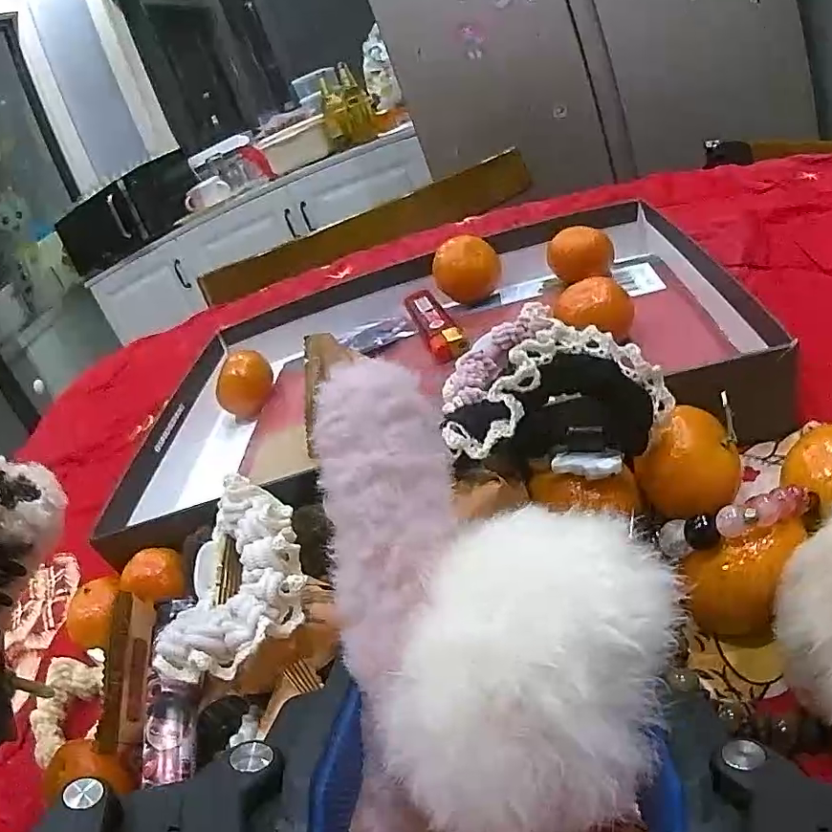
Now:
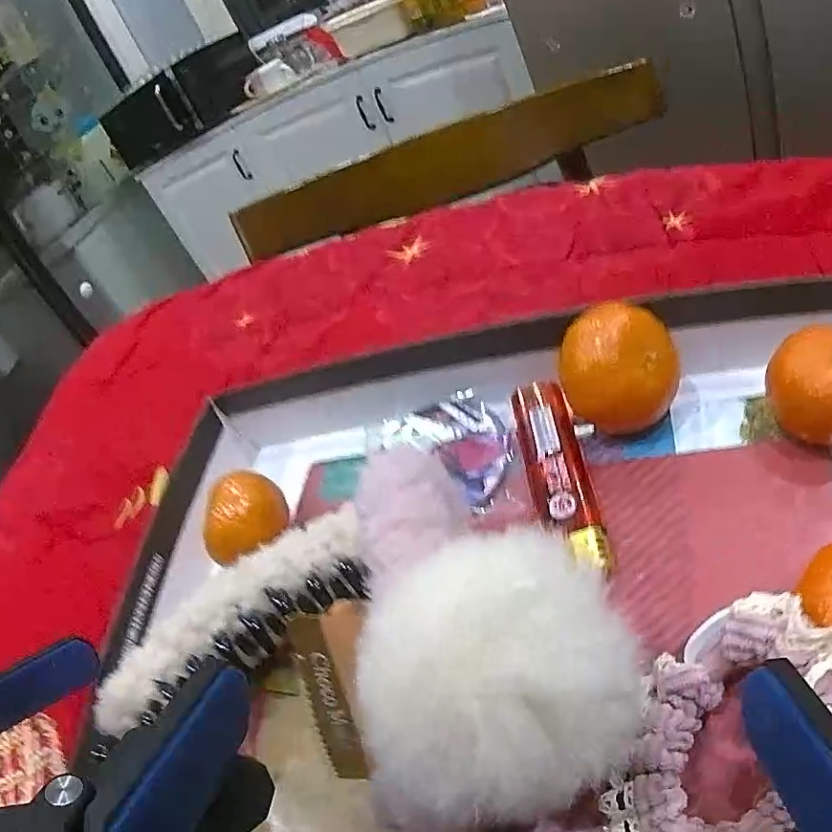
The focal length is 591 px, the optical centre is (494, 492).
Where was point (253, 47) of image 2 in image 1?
[193, 165]
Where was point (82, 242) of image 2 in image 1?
[34, 343]
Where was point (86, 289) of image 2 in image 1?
[39, 385]
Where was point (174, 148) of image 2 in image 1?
[121, 257]
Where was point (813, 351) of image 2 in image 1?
[567, 234]
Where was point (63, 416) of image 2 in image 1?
[65, 414]
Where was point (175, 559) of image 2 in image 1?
[192, 412]
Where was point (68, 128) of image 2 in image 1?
[25, 231]
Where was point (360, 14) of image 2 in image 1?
[288, 134]
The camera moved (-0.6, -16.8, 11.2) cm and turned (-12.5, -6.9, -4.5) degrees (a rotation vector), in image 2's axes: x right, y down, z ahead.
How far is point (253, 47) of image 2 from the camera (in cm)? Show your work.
Match in image 1: (193, 165)
Lens distortion: too large to triangulate
Depth by eye ≈ 140.5 cm
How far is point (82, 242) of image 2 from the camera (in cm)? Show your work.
Match in image 1: (34, 343)
Lens distortion: too large to triangulate
Depth by eye ≈ 150.2 cm
